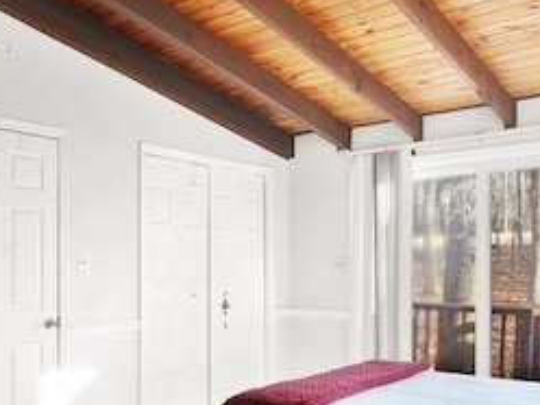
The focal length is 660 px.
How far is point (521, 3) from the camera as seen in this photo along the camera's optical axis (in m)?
4.05

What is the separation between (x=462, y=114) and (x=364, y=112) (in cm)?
67

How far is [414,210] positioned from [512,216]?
67 cm

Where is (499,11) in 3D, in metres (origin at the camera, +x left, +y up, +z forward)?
(-1.18, 1.01, 4.14)

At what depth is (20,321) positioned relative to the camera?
11.9 ft

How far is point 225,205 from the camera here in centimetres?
534

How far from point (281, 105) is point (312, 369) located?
227cm

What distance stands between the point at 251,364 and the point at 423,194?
6.27ft

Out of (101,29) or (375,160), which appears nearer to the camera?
(101,29)

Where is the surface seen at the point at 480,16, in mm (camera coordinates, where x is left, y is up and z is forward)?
(-1097, 1008, 4189)

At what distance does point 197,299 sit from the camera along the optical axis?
16.5 ft

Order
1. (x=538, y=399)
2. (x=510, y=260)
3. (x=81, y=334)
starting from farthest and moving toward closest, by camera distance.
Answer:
(x=510, y=260) > (x=81, y=334) > (x=538, y=399)

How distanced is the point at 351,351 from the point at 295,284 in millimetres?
766

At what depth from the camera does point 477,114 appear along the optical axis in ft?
17.6

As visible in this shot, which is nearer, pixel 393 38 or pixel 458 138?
pixel 393 38

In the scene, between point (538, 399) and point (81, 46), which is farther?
point (81, 46)

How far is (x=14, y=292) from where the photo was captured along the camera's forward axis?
141 inches

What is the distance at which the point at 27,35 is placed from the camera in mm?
3835

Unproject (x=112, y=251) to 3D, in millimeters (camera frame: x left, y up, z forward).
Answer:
(1044, -319, 4271)

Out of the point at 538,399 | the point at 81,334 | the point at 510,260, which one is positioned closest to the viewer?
the point at 538,399

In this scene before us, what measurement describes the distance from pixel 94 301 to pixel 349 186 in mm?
2446

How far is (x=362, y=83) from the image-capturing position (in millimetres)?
4740

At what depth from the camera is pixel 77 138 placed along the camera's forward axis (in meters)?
4.08
